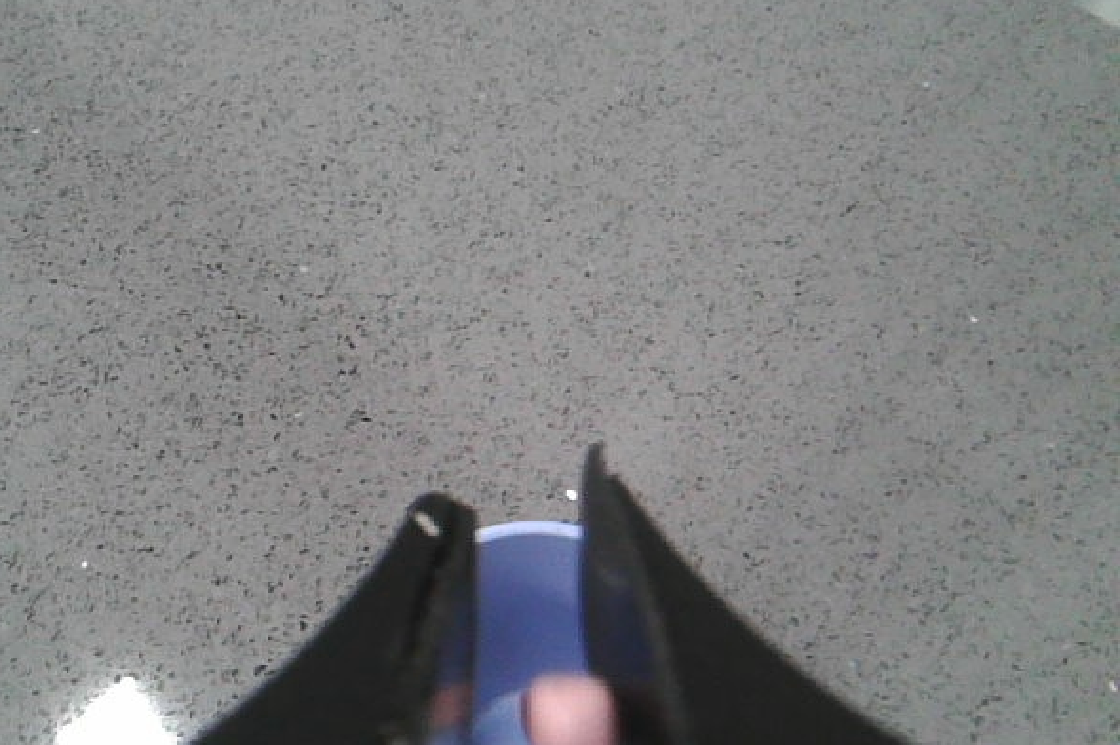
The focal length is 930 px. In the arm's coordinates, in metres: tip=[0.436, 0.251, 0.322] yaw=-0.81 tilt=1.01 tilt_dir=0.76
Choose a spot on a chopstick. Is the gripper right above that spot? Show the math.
Chopstick: at (569, 723)
Spot straight below the gripper: below the picture
Offset right in the picture ~ 0.004 m
Offset up in the picture ~ -0.019 m (measured parallel to the ground, though from here the point appears above the landing spot)
Picture right, in the arm's axes = (cos(yaw), sin(yaw)) = (cos(-0.81), sin(-0.81)) = (0.689, -0.724)
Picture up, in the arm's axes = (-sin(yaw), cos(yaw)) = (0.724, 0.689)
Move = offset right * picture right + offset up * picture up = 0.004 * (0.689, -0.724) + (-0.019) * (0.724, 0.689) = (-0.011, -0.016) m
New position = tip + move = (0.436, 0.251) + (-0.011, -0.016) = (0.425, 0.235) m
Distance to move = sqrt((-0.011)**2 + (-0.016)**2) = 0.019 m
Lined up (within 0.02 m)? 0.019 < 0.02, so yes
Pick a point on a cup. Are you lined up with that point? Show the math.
Cup: at (531, 601)
Spot straight below the gripper: below the picture
Offset right in the picture ~ 0.001 m
Offset up in the picture ~ 0.038 m
Picture right, in the arm's axes = (cos(yaw), sin(yaw)) = (cos(-0.81), sin(-0.81)) = (0.689, -0.724)
Picture up, in the arm's axes = (-sin(yaw), cos(yaw)) = (0.724, 0.689)
Move = offset right * picture right + offset up * picture up = 0.001 * (0.689, -0.724) + 0.038 * (0.724, 0.689) = (0.028, 0.025) m
New position = tip + move = (0.436, 0.251) + (0.028, 0.025) = (0.464, 0.276) m
Distance to move = sqrt(0.028**2 + 0.025**2) = 0.038 m
Lined up (within 0.02 m)? 0.038 >= 0.02, so no
